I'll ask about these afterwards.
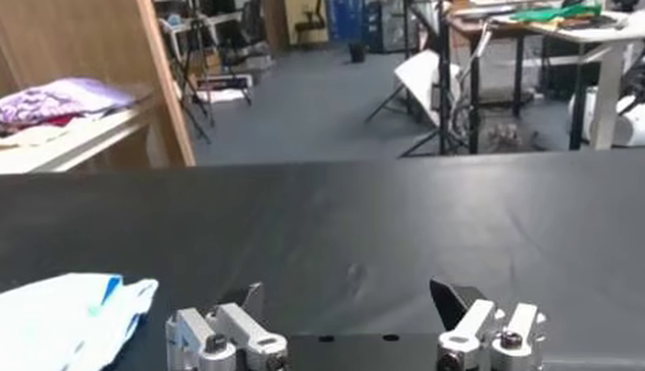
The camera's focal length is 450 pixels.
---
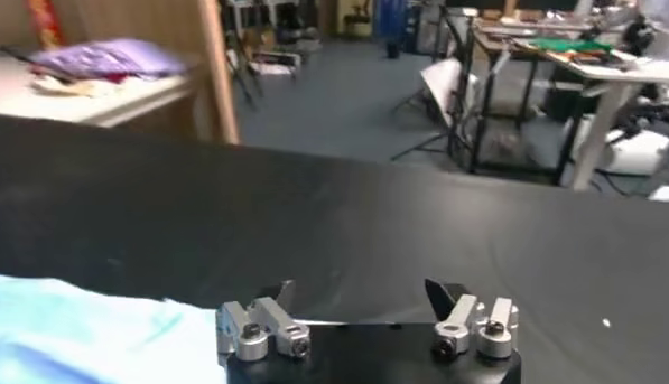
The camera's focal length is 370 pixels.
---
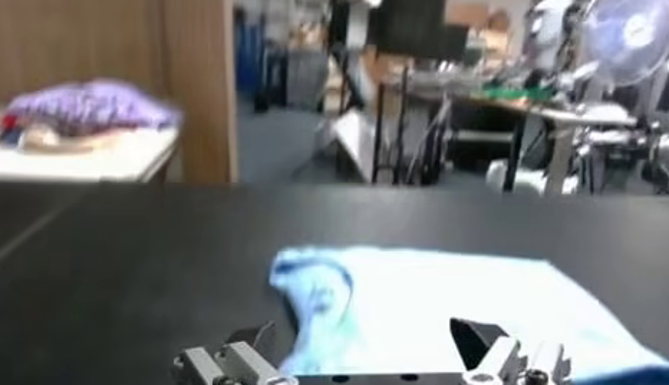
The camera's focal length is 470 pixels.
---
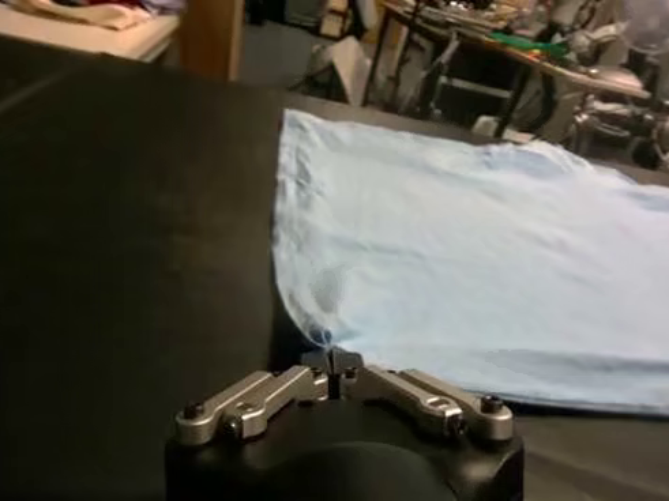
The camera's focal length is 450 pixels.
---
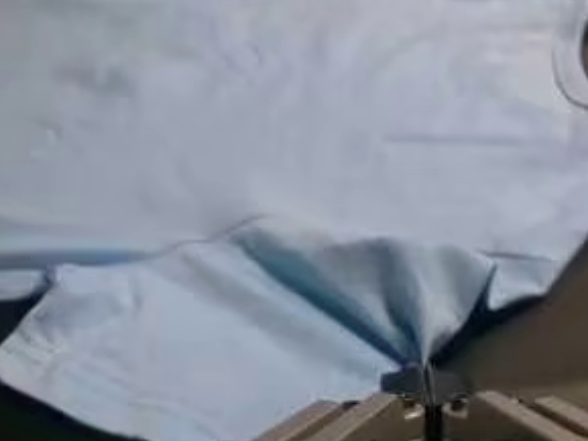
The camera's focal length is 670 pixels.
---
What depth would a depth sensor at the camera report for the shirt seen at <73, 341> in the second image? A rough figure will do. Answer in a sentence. It's 0.3 meters away.
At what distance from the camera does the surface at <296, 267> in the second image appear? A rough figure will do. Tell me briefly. Around 0.4 meters.
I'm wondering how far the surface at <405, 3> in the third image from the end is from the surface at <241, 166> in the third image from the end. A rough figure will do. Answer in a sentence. It's about 1.9 meters.
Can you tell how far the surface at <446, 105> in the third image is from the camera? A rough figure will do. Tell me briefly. Roughly 2.3 meters.
